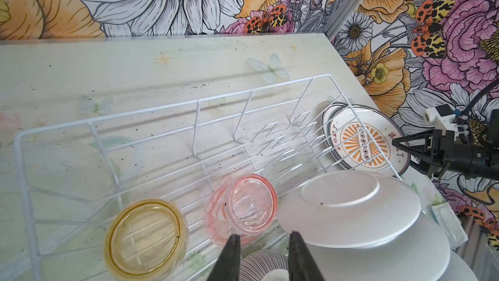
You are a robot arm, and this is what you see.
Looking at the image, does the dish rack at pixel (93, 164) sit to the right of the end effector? nope
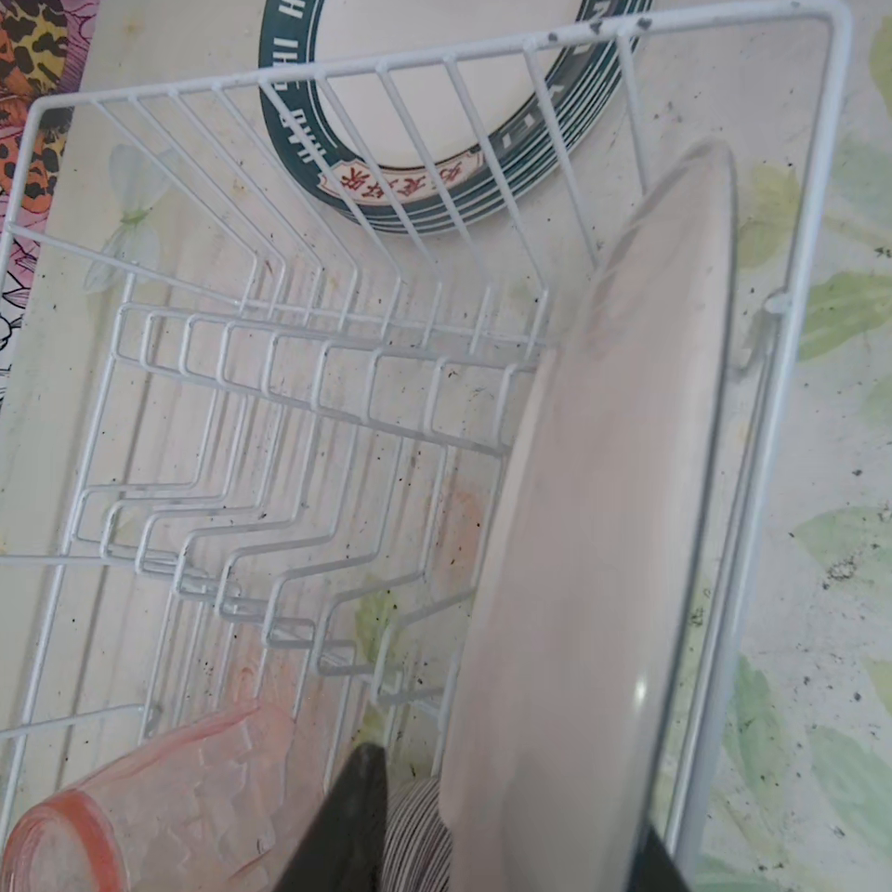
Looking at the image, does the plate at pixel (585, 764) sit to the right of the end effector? yep
